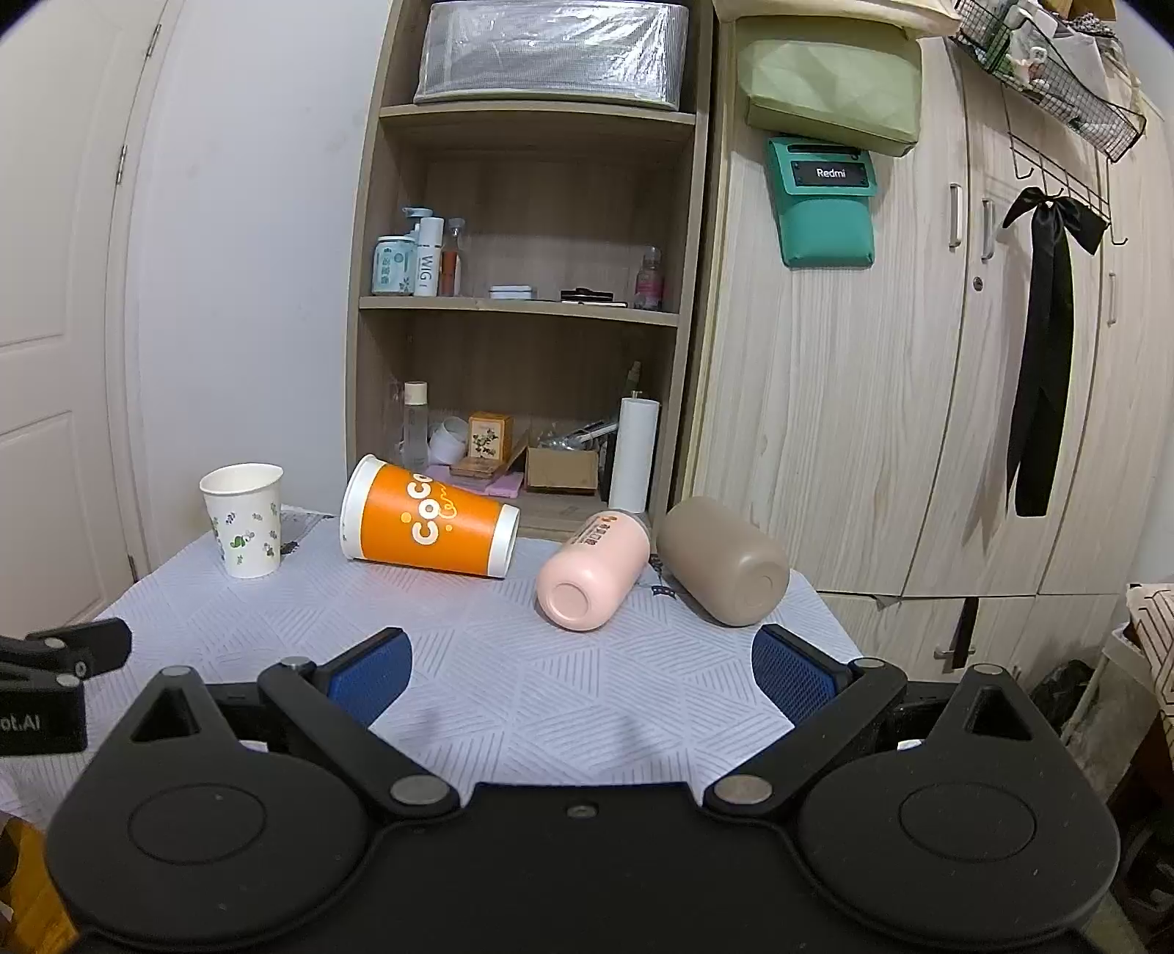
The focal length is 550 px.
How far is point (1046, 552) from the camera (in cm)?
74.1
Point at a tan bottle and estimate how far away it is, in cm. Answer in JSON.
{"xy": [731, 568], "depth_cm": 38.2}
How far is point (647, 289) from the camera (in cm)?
90.8
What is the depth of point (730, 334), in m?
0.644
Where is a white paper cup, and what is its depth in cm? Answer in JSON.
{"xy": [242, 494], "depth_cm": 35.2}
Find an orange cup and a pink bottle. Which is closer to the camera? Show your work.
Orange cup: at (401, 518), depth ≈ 40.3 cm
Pink bottle: at (588, 577), depth ≈ 35.9 cm
Comparison: 35.9 < 40.3
Closer: pink bottle
